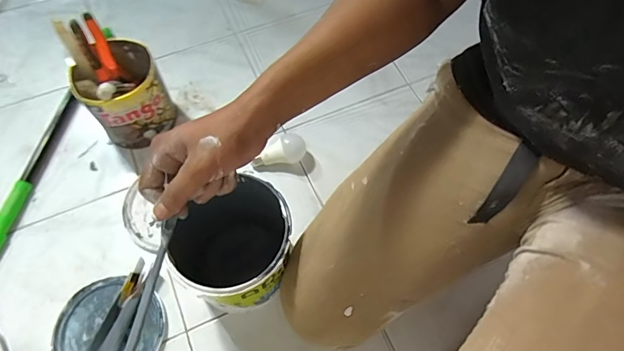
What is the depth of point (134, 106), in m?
0.76
